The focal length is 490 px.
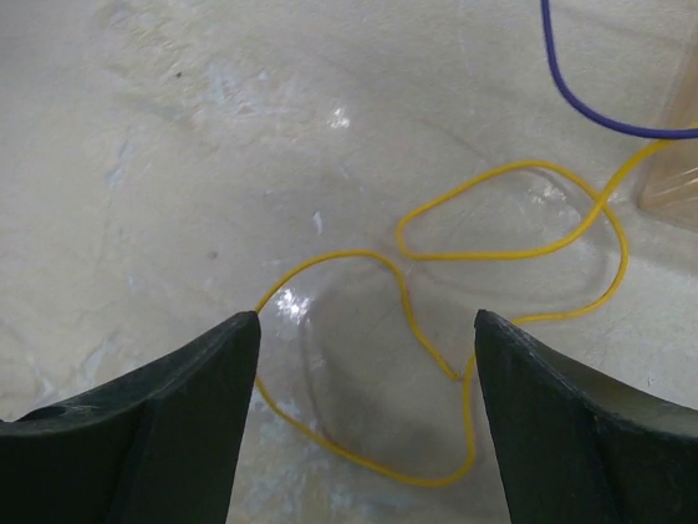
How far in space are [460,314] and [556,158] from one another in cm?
6.0

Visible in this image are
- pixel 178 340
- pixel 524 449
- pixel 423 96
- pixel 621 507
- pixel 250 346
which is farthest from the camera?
pixel 178 340

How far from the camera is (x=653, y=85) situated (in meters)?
0.149

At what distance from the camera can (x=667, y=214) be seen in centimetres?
14.8

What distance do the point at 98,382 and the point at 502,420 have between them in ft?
0.543

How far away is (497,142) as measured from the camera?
16.2cm

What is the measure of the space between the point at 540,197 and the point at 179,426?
127 millimetres

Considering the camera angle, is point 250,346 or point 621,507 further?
point 250,346

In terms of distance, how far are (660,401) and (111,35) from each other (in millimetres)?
225

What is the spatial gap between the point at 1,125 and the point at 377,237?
0.174 metres

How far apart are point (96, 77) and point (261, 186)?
3.45 inches

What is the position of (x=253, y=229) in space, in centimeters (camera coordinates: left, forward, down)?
(3.6, 18.5, -1.2)

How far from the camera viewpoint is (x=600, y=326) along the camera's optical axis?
0.503ft

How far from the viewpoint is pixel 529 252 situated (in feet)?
0.522

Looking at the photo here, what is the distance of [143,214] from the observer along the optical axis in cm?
19.8

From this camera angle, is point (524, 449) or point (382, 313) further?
point (382, 313)

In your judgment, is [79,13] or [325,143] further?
[79,13]

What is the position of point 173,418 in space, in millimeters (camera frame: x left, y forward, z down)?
(31, 86, 27)

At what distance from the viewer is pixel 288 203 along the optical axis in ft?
0.596

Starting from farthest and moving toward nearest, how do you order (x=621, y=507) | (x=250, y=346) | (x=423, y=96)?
(x=423, y=96), (x=250, y=346), (x=621, y=507)

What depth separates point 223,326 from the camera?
5.11 inches

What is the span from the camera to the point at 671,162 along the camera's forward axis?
0.147m

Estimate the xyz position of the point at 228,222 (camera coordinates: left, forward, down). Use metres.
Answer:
(0.046, 0.188, -0.015)
